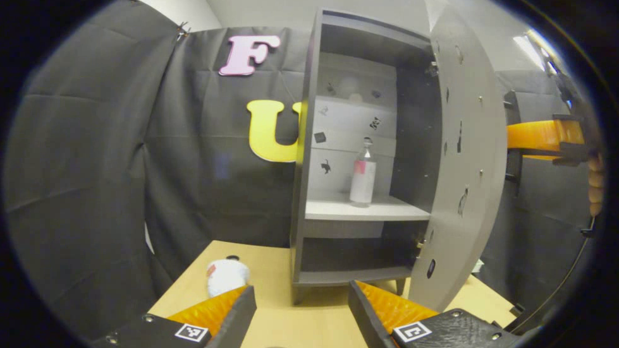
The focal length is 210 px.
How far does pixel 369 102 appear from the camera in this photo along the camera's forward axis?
206mm

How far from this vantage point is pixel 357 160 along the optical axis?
6.03 inches

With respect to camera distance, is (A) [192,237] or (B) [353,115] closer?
(B) [353,115]

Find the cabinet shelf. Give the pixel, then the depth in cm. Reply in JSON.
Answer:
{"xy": [366, 210], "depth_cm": 15.6}

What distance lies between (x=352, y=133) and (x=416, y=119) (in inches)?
2.77

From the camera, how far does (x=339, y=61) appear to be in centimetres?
19.7

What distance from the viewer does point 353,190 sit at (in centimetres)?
15.8

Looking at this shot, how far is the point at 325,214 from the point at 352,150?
99 mm

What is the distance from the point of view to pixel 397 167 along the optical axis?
0.209 m

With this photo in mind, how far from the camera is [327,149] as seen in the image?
20.8cm

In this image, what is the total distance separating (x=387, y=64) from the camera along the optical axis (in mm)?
199

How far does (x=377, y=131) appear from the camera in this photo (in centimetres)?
21.1

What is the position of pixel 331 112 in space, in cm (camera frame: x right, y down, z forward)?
(2.4, -7.4, 20.4)

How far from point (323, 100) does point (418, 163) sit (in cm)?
12.0

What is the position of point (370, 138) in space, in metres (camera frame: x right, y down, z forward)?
(0.066, -0.044, 0.210)

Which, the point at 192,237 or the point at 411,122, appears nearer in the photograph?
the point at 411,122

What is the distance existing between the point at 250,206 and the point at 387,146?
0.835 ft
